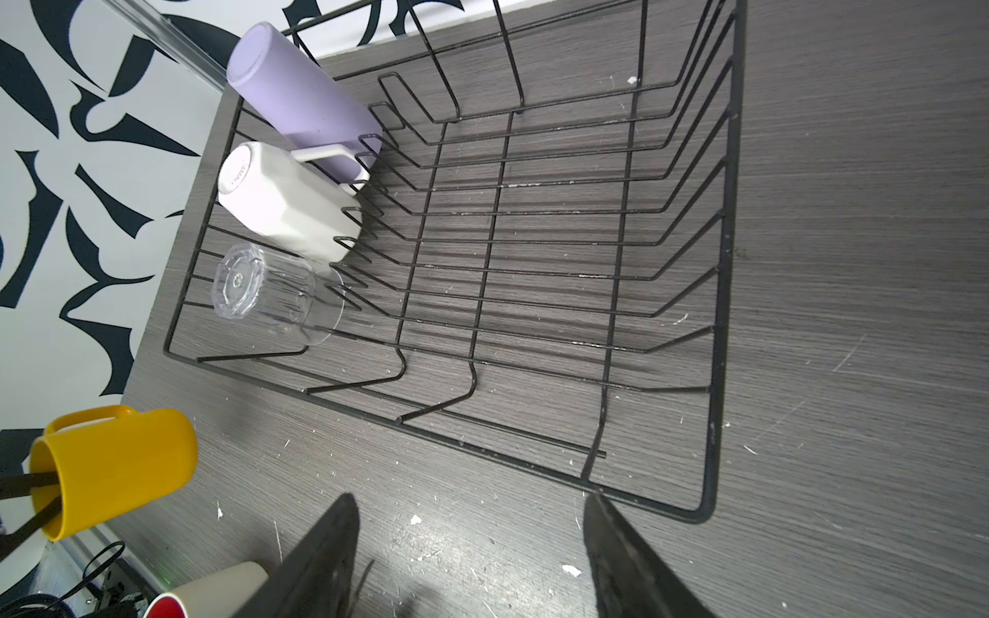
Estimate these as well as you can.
Is the 40 mm opening of the gripper wide enough for the lilac tumbler?
A: Yes
B: No

B

From the yellow mug, which vertical direction in the image leads to the lilac tumbler? Pick up or down.
A: down
B: up

B

Horizontally, relative to the lilac tumbler, is the yellow mug left or right in the picture?
A: right
B: left

B

